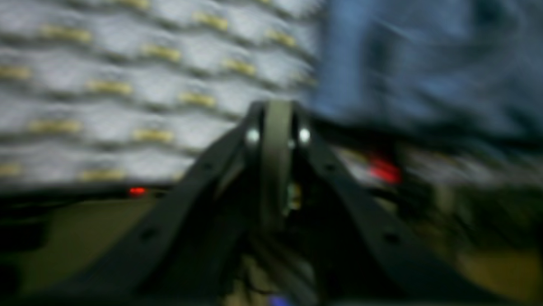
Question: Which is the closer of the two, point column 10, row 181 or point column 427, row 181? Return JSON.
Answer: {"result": "point column 10, row 181"}

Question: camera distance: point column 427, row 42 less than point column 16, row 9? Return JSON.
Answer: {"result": false}

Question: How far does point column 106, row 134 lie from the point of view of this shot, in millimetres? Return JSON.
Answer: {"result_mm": 136}

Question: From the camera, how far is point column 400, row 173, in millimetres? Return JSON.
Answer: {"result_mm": 201}

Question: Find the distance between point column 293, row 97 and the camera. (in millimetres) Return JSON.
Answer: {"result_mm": 170}

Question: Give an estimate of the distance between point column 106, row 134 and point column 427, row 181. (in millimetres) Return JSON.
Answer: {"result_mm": 198}

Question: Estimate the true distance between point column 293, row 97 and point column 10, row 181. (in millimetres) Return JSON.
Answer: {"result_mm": 136}

